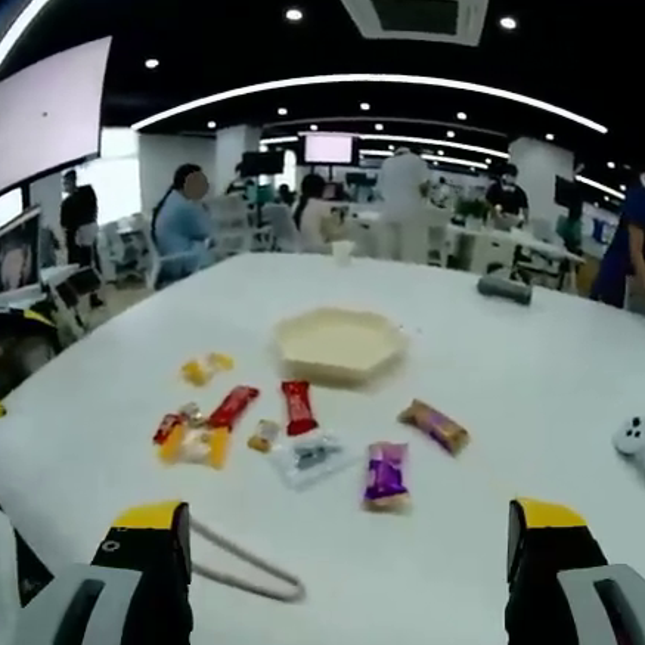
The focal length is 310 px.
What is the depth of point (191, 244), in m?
1.770
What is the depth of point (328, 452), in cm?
31.1
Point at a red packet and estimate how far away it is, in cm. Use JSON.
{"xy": [303, 421], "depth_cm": 34.7}
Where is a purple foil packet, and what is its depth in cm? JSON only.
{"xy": [384, 492], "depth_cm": 26.3}
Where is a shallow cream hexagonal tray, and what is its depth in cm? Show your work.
Pixel: (329, 344)
Edges: (276, 342), (404, 348)
Apparent span = √((404 − 276)² + (348 − 342)²) = 128 px
Physical span ≈ 20.2 cm
Depth = focal length × physical span ÷ apparent span = 310 × 20.2 ÷ 128 = 48.9 cm
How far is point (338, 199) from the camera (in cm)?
281.4
